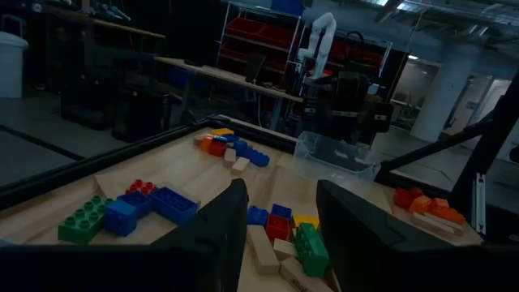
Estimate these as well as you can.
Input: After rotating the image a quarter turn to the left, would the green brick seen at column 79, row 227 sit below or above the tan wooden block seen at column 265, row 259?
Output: Below.
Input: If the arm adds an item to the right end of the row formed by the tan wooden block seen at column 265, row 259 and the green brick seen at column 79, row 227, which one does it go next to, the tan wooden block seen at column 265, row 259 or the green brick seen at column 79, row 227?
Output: The tan wooden block.
